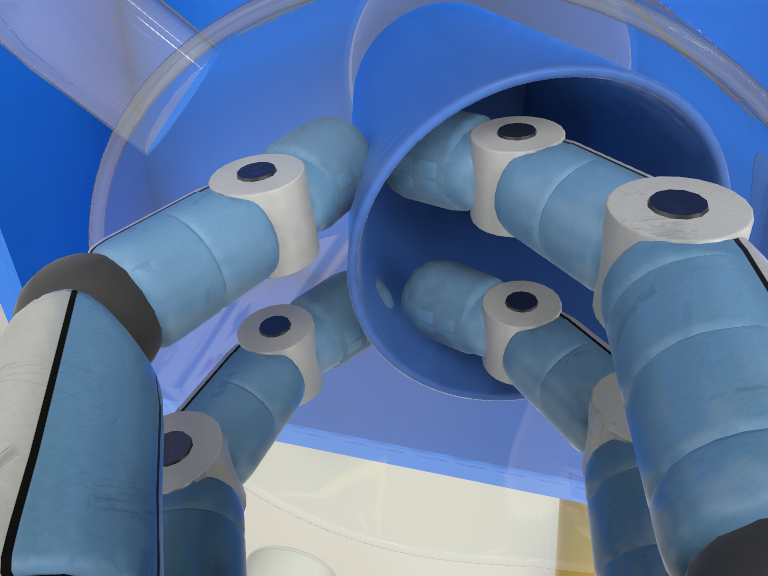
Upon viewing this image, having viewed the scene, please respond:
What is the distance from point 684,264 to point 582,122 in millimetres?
106

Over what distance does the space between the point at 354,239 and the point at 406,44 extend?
2.53 inches

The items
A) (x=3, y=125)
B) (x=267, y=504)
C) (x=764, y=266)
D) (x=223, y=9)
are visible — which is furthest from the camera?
(x=267, y=504)

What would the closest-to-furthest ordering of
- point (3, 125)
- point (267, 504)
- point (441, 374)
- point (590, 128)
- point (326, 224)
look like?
point (326, 224)
point (441, 374)
point (590, 128)
point (3, 125)
point (267, 504)

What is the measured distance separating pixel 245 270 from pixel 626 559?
67mm

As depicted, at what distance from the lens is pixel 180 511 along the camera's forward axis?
0.301 feet

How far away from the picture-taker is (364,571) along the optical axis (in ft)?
1.444

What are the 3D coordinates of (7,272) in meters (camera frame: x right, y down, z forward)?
(-0.120, -0.005, 0.196)

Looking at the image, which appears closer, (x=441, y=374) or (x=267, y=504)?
(x=441, y=374)

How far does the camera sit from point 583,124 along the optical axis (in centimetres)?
16.3

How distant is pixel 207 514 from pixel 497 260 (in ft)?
0.358

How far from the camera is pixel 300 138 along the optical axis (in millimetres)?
110

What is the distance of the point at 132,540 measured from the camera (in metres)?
0.052

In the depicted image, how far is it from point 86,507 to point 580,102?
0.488ft

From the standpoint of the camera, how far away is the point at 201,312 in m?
0.090

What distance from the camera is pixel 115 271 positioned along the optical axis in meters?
0.082

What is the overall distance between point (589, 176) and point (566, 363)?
3.7 centimetres

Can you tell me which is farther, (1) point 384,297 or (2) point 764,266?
(1) point 384,297

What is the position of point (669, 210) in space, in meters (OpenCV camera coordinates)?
(0.036, -0.010, 0.078)

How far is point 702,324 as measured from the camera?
60mm

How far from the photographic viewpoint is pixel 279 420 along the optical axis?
118mm

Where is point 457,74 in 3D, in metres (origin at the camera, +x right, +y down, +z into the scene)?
(0.013, -0.038, 0.108)

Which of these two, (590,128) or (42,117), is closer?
(590,128)
